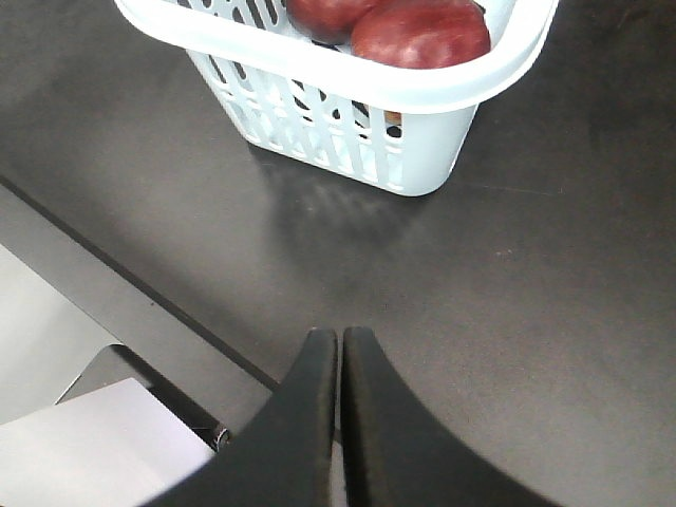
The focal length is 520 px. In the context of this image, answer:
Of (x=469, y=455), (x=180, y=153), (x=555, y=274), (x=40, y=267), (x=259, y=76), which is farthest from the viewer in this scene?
(x=180, y=153)

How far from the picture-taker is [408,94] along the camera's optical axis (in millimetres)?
194

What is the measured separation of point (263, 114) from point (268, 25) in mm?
91

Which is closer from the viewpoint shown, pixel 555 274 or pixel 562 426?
pixel 562 426

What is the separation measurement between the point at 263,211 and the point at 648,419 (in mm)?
258

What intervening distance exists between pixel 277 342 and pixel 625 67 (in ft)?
1.026

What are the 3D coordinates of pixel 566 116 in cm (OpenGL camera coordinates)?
(16.0, 8.4, -36.4)

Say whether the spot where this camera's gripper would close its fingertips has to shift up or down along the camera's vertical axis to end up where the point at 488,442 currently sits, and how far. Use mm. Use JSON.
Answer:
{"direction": "down", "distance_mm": 83}

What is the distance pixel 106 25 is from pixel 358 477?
0.448m

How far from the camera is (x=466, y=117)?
255mm

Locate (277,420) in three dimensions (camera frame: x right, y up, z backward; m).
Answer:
(-0.009, -0.028, -0.079)

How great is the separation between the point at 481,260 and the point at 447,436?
0.266 m

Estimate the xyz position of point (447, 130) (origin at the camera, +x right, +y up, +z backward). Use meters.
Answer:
(0.051, 0.049, -0.240)

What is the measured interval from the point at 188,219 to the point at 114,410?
0.420ft

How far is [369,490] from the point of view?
0.065 meters

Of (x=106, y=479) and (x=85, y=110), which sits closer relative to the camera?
(x=106, y=479)

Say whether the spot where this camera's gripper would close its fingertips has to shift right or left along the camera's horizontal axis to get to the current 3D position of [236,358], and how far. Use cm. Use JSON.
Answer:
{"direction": "left", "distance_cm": 6.0}

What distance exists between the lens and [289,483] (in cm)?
6.2

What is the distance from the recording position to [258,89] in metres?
0.260

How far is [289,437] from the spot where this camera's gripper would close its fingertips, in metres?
0.047

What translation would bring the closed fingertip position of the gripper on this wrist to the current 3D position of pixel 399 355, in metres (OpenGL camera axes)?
(0.038, -0.040, -0.189)

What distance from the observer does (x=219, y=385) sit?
0.856 ft

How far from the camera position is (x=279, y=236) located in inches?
13.58

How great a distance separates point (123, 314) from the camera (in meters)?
0.273

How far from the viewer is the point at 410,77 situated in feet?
0.621

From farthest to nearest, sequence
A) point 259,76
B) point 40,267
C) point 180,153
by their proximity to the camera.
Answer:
point 180,153, point 40,267, point 259,76

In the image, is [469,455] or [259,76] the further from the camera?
[259,76]
